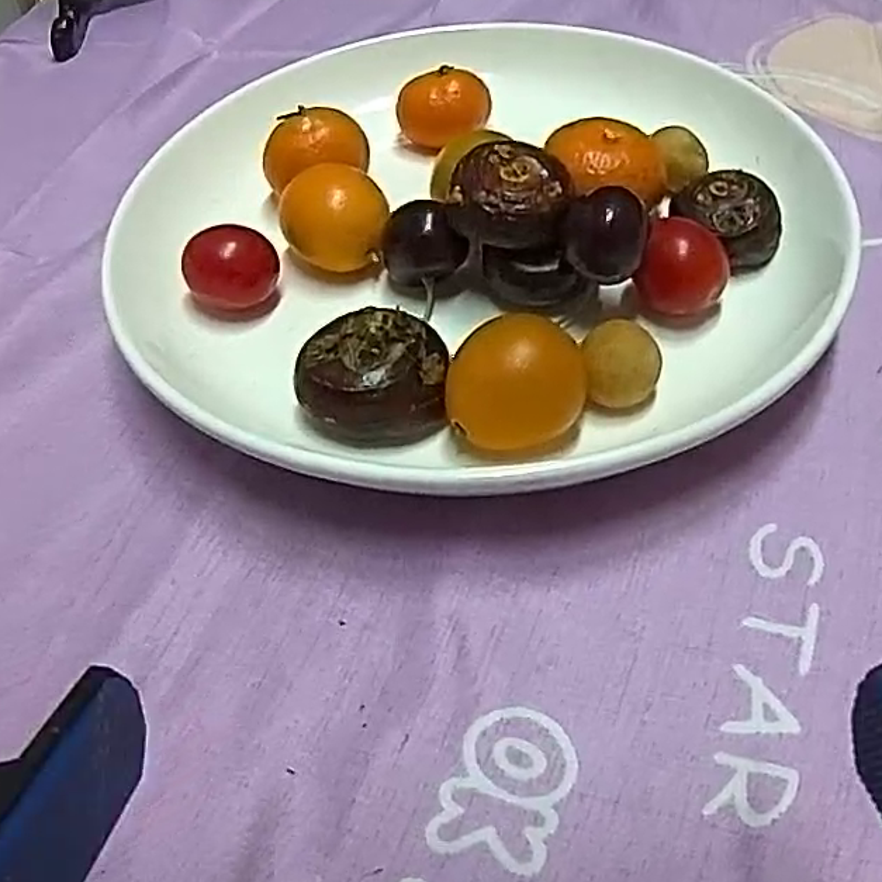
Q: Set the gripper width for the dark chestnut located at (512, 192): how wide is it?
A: ~0.036 metres.
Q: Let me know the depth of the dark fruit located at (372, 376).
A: ~0.229 metres.
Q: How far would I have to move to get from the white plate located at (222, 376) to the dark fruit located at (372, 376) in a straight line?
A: ~0.058 metres.
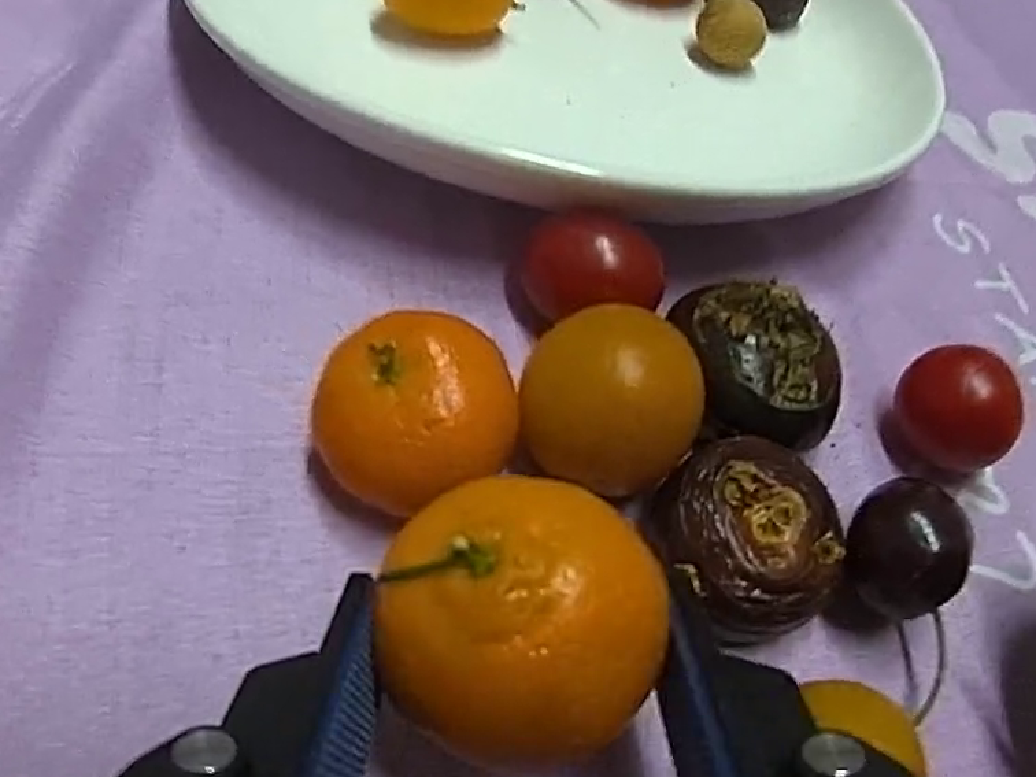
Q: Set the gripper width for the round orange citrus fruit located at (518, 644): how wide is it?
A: ~0.037 metres.
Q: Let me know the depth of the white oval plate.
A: ~0.239 metres.
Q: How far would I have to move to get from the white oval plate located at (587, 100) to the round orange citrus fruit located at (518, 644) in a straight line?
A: ~0.185 metres.
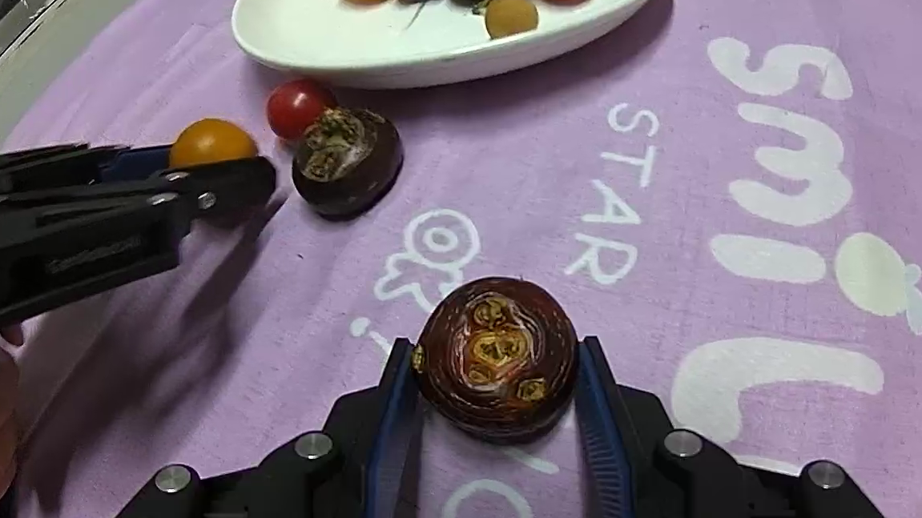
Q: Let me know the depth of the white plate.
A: ~0.259 metres.
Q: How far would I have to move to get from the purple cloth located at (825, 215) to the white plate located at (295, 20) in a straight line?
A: ~0.289 metres.
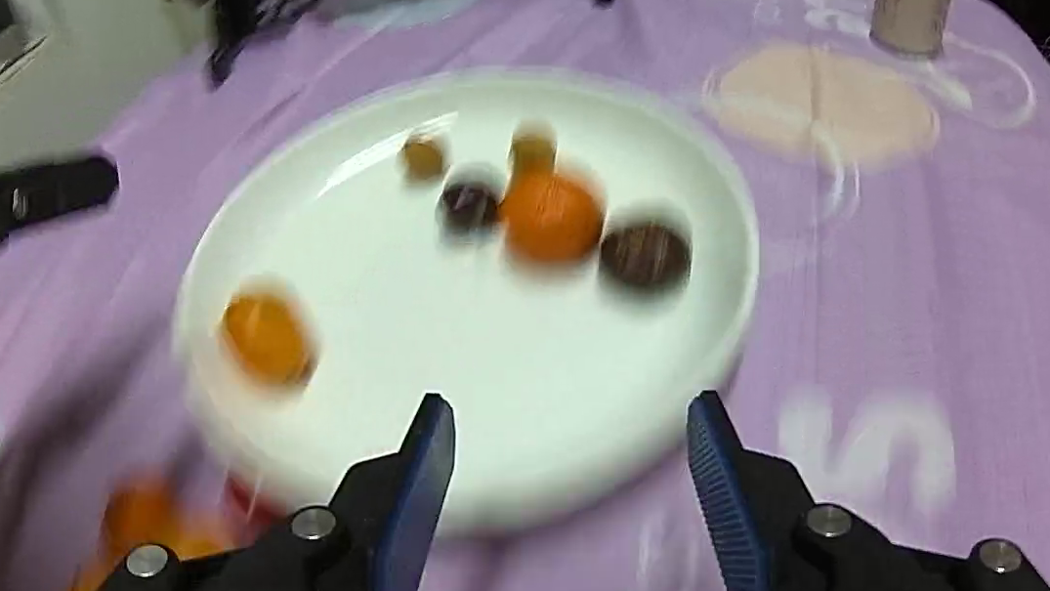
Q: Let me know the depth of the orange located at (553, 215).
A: ~0.249 metres.
